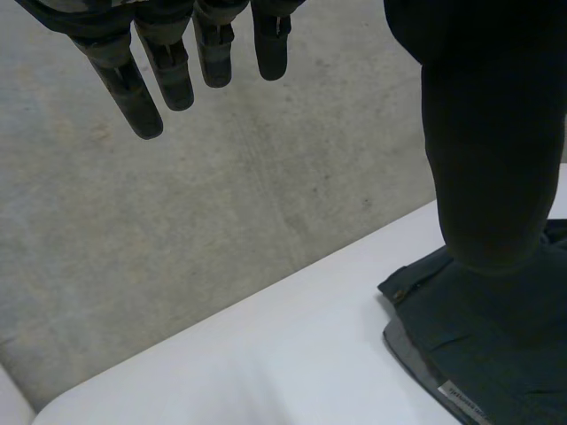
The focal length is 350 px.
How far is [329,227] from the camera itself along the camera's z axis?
2.598 ft

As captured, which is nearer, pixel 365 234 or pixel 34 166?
pixel 34 166

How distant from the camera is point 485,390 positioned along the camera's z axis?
33.6 cm

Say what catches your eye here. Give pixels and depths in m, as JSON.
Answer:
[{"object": "small pale label", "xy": [462, 398], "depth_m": 0.341}]

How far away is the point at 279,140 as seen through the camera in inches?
28.47

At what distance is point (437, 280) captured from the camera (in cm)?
46.7

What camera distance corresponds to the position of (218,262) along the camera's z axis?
715mm

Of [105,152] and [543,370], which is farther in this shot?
[105,152]

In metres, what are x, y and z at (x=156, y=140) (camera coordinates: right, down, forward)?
(-0.237, -0.140, 0.643)

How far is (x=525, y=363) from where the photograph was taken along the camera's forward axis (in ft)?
1.14

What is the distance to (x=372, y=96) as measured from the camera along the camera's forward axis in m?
0.78

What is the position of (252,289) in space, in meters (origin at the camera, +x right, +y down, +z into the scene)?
(-0.067, 0.158, 0.748)

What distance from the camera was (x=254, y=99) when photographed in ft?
2.28

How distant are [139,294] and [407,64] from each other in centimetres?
76.7

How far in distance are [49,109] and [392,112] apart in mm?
686

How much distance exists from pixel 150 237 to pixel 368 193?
48.8cm

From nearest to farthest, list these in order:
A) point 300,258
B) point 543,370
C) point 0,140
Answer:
point 543,370 → point 0,140 → point 300,258

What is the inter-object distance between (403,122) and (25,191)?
2.554 ft
